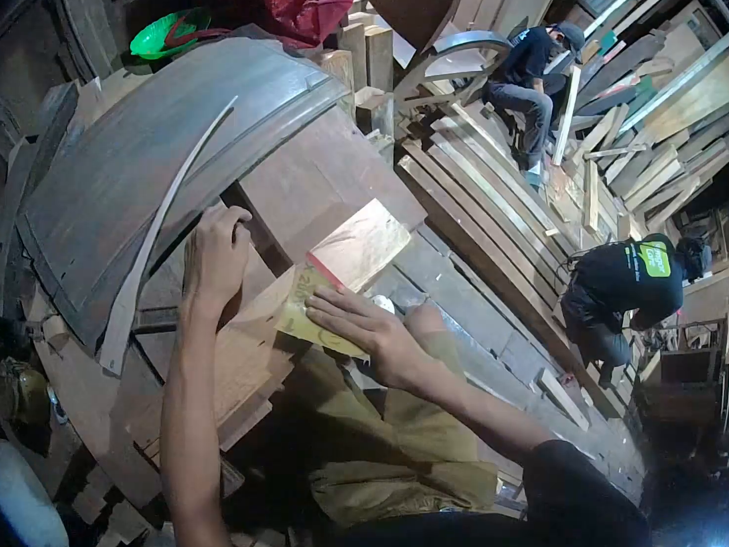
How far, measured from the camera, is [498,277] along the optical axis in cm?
121.1

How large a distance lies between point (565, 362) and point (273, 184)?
1.555 m

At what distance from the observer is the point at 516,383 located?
1185mm

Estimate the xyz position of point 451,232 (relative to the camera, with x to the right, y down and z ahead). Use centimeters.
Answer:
(35.3, -16.6, 119.8)

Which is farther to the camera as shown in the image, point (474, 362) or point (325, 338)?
point (474, 362)

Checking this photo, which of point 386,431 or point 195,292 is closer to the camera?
point 195,292

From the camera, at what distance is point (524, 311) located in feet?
4.043

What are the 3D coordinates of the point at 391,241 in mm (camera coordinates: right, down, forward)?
(36, -43, 406)

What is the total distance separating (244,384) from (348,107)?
0.664 meters

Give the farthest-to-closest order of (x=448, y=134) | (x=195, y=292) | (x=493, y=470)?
(x=448, y=134) → (x=493, y=470) → (x=195, y=292)

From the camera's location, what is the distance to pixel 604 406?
1324mm

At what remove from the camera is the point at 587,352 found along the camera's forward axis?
1.239m

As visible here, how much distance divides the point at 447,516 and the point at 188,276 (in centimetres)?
52.5

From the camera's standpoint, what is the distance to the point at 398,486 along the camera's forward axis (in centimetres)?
40.4

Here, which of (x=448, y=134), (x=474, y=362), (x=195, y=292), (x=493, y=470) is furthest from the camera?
(x=448, y=134)

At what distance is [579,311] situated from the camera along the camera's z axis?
3.876 ft

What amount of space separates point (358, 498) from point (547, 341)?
48.72 inches

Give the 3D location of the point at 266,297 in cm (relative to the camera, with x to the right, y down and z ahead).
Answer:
(-11.5, 2.9, 34.3)

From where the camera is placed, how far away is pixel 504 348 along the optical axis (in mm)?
1246

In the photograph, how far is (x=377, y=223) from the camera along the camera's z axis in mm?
402

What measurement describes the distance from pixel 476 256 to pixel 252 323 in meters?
1.065

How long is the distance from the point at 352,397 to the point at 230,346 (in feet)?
1.071
